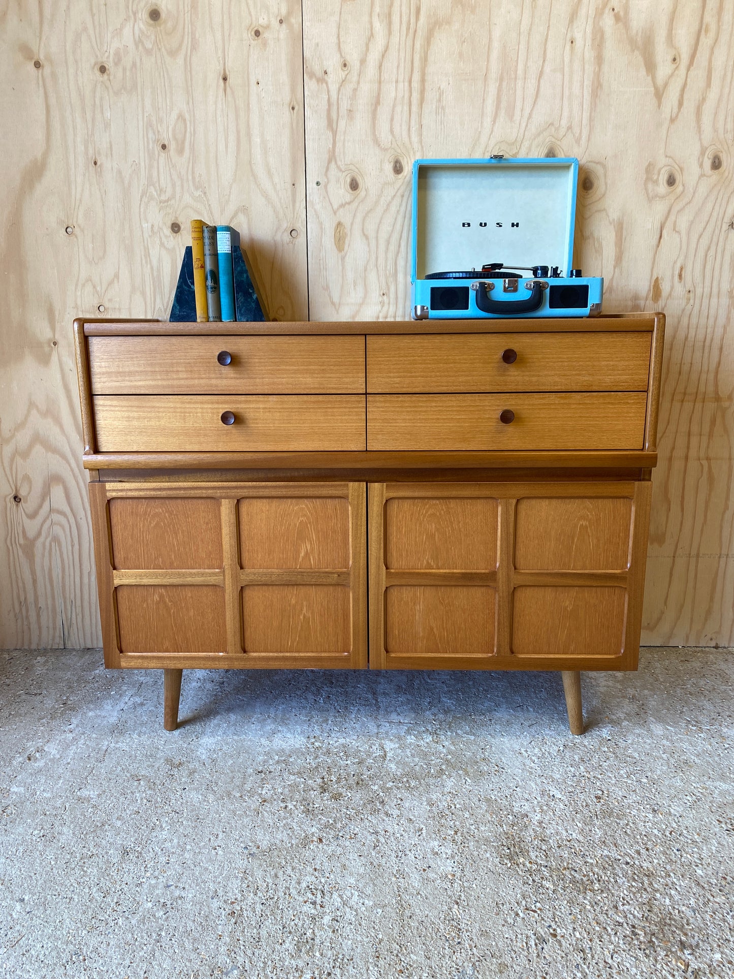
### How far into the scene is the blue marble bookend at (184, 293), counting from the camera, in feet? Roughly is fine.
The blue marble bookend at (184, 293) sits about 5ft away.

### i need the depth for the yellow book spine at (199, 270)
[feet] Roughly is fine.
Around 5ft.

### Checking: how far is the teak sideboard at (368, 495) from my camera right now, in feet? Roughly is fine.
Roughly 4ft.

### distance camera the record player lid at (493, 214)
[feet] Roughly is fine.
That's 5ft.

### Which is at a greater distance from the camera, point (158, 177) or the drawer front at (521, 366)?
Point (158, 177) is the farther one.

